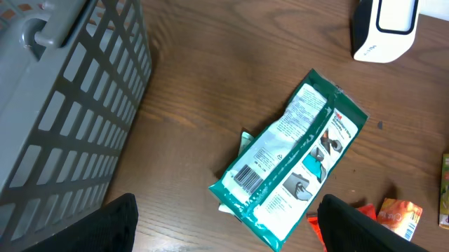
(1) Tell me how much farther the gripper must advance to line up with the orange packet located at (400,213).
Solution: 18.4 cm
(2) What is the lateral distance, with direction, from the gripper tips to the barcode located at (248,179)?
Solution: Right by 3.3 cm
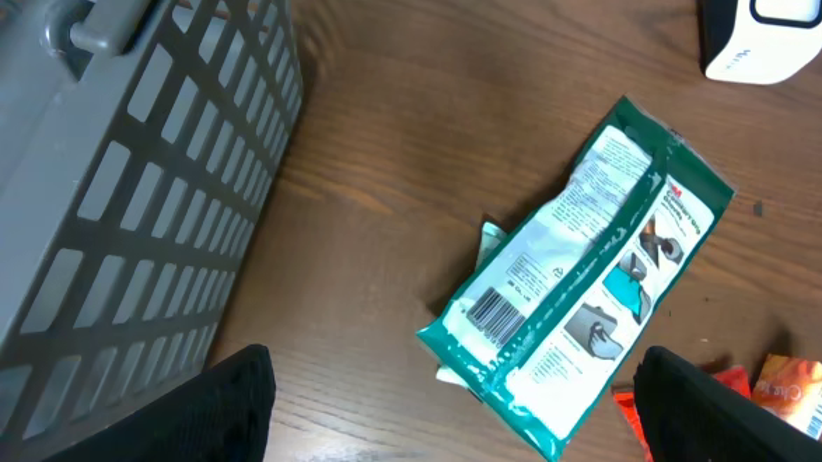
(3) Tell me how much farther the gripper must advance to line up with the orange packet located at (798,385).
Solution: 18.5 cm
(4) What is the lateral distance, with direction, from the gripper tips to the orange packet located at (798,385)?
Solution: Right by 27.1 cm
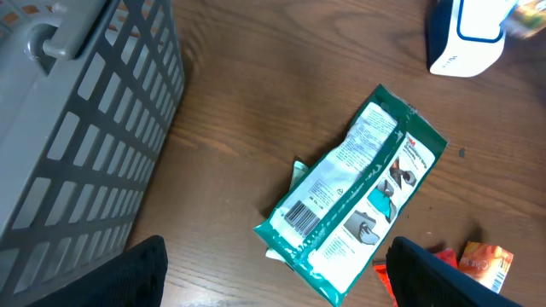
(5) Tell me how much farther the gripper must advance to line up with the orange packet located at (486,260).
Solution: 18.2 cm
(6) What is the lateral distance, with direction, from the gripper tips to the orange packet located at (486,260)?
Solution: Right by 26.9 cm
